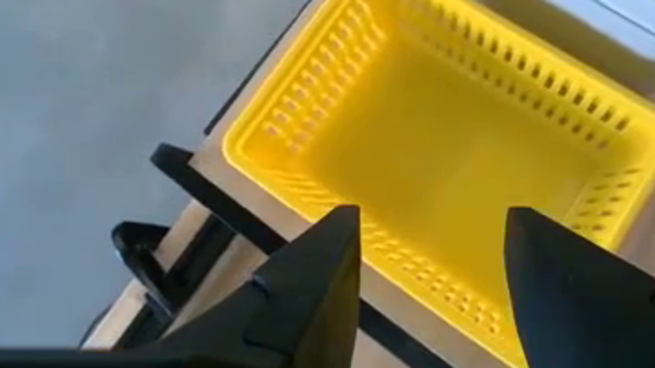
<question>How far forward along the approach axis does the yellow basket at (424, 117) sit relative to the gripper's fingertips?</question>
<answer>Roughly 192 mm.</answer>
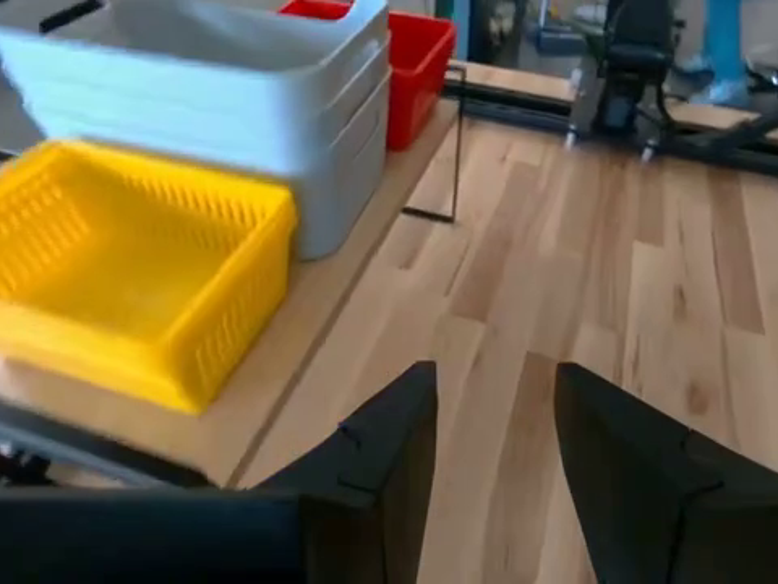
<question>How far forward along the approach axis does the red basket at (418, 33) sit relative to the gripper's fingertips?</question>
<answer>Roughly 410 mm.</answer>
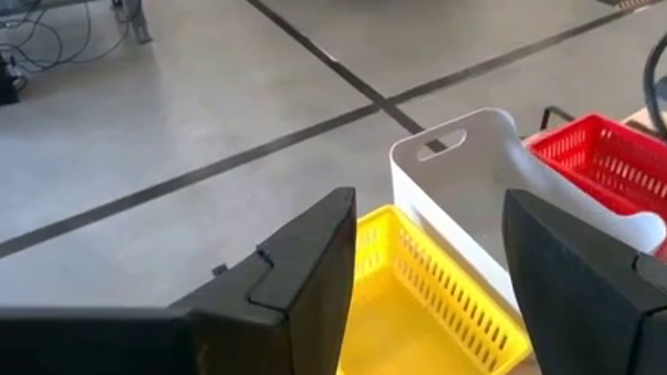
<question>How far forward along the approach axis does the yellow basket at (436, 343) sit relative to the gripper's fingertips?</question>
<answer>Roughly 194 mm.</answer>
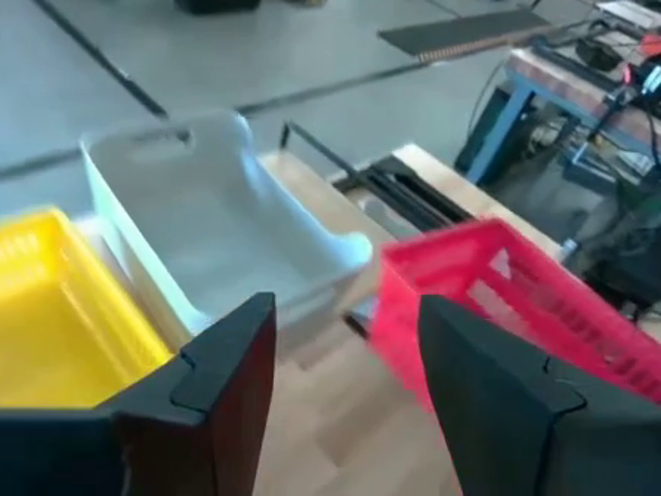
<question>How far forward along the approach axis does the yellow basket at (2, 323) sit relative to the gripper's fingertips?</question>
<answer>Roughly 177 mm.</answer>
